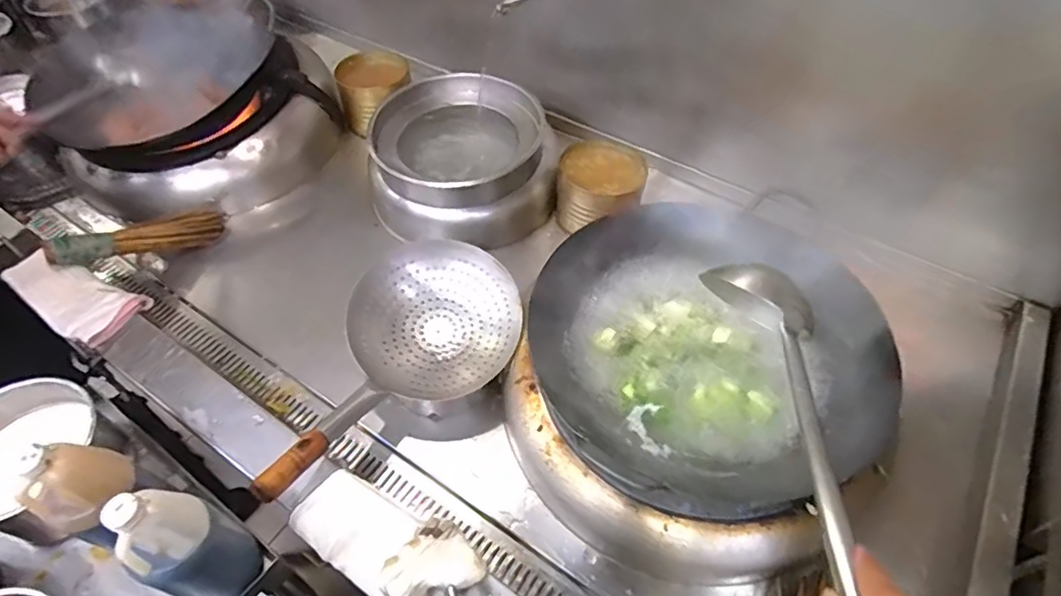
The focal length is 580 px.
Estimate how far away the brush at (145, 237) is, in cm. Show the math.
Edge pixels: (45, 254), (225, 224)
Actual span parallel to the image plane ≈ 32.6 cm
Apparent span = √((225 − 45)² + (254 − 224)²) = 182 px
Depth = focal length × actual span ÷ apparent span = 580 × 32.6 ÷ 182 = 103.9 cm
